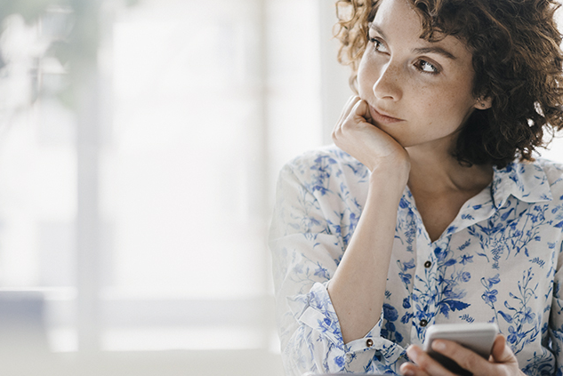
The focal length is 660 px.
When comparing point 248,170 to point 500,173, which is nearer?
point 248,170

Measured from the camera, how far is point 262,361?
345 mm

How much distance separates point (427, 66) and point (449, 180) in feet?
0.75

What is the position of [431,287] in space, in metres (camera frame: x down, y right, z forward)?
(0.16, 0.24, 1.05)

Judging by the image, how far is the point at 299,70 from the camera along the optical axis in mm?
365

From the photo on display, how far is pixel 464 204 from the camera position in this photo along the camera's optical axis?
111 cm

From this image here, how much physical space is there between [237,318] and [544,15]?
102cm

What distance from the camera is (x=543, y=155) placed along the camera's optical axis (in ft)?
5.81

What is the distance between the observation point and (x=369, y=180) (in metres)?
1.10

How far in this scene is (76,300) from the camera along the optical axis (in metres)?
0.34

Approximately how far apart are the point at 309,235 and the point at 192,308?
73 cm

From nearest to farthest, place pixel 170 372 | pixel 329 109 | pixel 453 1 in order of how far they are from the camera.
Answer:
pixel 170 372 < pixel 453 1 < pixel 329 109

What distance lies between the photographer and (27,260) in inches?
13.3

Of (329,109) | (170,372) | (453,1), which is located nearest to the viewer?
(170,372)

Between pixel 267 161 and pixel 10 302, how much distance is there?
147 mm

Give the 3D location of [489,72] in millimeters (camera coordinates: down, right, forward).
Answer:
(-196, 353, 1106)

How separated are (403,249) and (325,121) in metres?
0.58

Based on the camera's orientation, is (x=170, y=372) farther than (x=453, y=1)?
No

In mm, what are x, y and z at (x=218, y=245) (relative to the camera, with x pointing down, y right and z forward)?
(30, -32, 343)

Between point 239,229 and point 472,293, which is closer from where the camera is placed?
point 239,229

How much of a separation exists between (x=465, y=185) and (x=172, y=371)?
938 millimetres

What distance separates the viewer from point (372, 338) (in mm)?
969

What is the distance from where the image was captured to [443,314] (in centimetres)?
106
